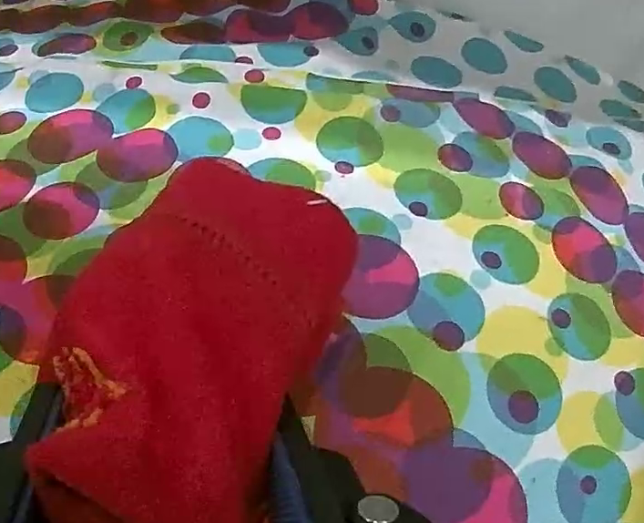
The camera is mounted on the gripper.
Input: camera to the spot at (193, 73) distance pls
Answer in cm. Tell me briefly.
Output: The spot at (193, 73) is at a depth of 21.5 centimetres.
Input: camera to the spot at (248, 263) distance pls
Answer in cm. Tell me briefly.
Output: The spot at (248, 263) is at a depth of 10.7 centimetres.
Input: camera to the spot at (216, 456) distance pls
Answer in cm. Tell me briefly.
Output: The spot at (216, 456) is at a depth of 8.8 centimetres.
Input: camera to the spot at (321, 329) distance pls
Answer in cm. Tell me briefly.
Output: The spot at (321, 329) is at a depth of 11.6 centimetres.
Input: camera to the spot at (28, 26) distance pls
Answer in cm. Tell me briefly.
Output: The spot at (28, 26) is at a depth of 23.8 centimetres.
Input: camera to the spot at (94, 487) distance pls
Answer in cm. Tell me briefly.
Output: The spot at (94, 487) is at a depth of 7.5 centimetres.
